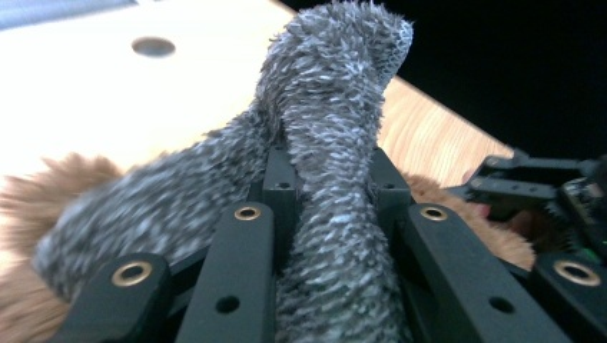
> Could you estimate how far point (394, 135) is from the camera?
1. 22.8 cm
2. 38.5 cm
2. 38.5 cm
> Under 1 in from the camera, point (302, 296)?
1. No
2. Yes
1. No
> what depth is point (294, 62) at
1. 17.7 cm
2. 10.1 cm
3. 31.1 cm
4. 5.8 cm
2. 10.1 cm
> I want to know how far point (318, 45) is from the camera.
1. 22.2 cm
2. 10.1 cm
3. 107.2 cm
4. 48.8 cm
2. 10.1 cm
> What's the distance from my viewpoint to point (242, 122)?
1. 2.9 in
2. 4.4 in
2. 4.4 in
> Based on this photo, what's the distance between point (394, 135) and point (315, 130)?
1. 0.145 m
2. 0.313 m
2. 0.313 m
